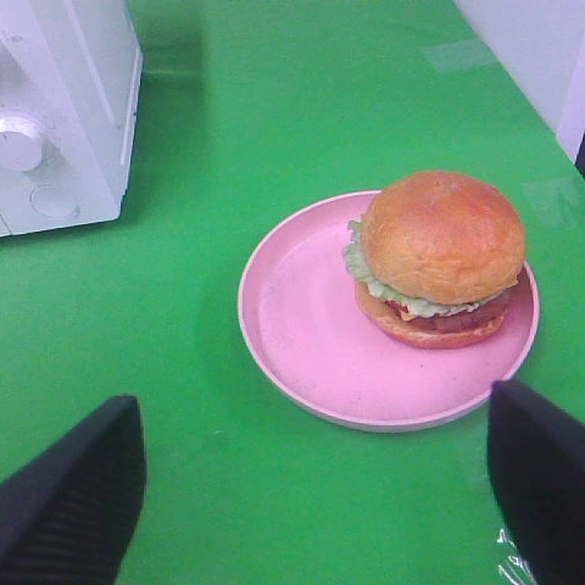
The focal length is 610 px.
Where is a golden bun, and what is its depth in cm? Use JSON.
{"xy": [443, 237], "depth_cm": 36.9}
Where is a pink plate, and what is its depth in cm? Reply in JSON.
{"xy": [312, 341], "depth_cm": 43.4}
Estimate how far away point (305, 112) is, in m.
0.62
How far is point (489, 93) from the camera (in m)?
0.63
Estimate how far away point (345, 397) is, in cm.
40.2
